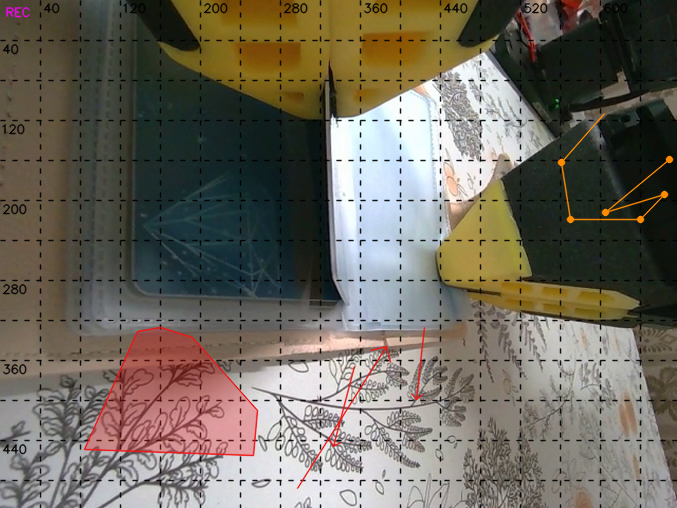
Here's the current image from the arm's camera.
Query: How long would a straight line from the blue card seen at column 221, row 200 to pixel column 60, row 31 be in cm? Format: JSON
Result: {"estimate_cm": 4.4}
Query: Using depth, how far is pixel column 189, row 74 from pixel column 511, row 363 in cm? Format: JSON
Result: {"estimate_cm": 19.2}
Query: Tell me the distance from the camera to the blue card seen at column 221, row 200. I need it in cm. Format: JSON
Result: {"estimate_cm": 9.5}
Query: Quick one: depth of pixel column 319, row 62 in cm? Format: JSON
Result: {"estimate_cm": 6.7}
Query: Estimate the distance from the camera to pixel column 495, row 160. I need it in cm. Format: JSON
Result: {"estimate_cm": 26.7}
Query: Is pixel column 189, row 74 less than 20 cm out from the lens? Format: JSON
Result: {"estimate": true}
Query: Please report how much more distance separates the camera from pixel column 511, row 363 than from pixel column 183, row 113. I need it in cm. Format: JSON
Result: {"estimate_cm": 11.5}
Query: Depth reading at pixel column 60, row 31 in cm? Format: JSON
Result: {"estimate_cm": 7.9}
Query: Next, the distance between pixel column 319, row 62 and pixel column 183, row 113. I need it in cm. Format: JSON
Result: {"estimate_cm": 4.0}
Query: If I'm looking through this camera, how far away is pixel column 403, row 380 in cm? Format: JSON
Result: {"estimate_cm": 13.6}
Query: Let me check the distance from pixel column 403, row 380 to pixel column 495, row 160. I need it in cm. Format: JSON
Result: {"estimate_cm": 18.5}
